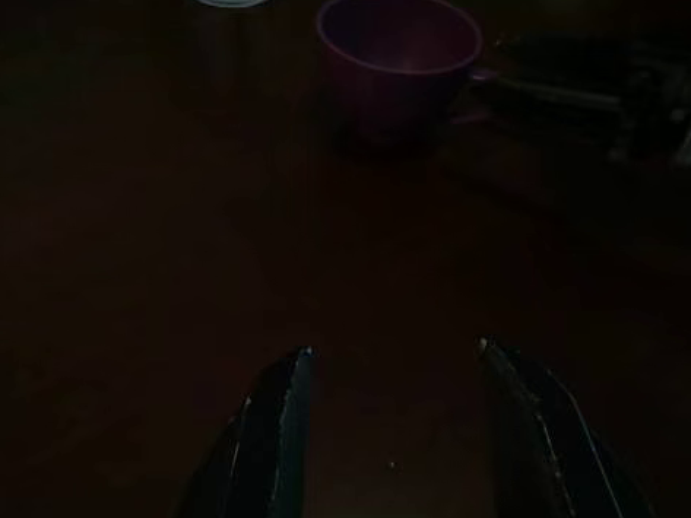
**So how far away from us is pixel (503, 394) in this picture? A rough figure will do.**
4 in

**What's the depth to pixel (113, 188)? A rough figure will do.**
13 in

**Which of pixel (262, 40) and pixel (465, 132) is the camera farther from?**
pixel (262, 40)

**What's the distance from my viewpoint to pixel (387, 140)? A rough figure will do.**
14 in

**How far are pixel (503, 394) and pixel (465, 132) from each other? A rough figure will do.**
12 in

